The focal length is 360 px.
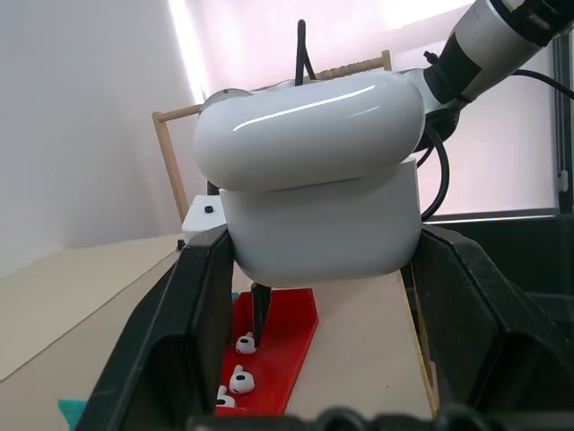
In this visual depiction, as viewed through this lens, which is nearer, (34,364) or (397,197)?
(397,197)

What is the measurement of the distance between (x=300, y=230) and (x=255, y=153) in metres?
0.023

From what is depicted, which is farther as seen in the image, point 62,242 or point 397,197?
point 62,242

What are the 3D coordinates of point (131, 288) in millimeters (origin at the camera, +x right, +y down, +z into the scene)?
(-229, 105, 517)

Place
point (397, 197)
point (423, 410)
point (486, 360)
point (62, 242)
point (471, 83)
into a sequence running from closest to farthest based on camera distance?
point (486, 360) < point (397, 197) < point (423, 410) < point (471, 83) < point (62, 242)

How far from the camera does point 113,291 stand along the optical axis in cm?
52.0

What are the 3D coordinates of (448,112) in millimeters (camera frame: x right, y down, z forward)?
(144, -93, 313)

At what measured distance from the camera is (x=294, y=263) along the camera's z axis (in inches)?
3.52

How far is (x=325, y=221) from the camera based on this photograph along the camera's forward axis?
8.6 centimetres

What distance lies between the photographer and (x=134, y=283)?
1.777ft

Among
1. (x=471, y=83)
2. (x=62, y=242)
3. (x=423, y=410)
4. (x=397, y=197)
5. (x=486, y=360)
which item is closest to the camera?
(x=486, y=360)

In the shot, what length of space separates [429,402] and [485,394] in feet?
0.549

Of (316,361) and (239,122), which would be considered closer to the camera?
(239,122)

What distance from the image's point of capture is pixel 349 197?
83mm

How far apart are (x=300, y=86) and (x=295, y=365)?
0.232 metres

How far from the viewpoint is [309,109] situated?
7.2 centimetres

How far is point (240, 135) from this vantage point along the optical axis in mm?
73

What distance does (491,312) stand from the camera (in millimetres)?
60

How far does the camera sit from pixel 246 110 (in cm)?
7.4

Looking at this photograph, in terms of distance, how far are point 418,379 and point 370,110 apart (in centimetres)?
21.1

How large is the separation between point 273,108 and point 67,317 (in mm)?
499

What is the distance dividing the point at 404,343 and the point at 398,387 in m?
0.046

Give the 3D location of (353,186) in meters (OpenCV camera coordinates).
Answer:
(0.015, -0.007, 0.083)
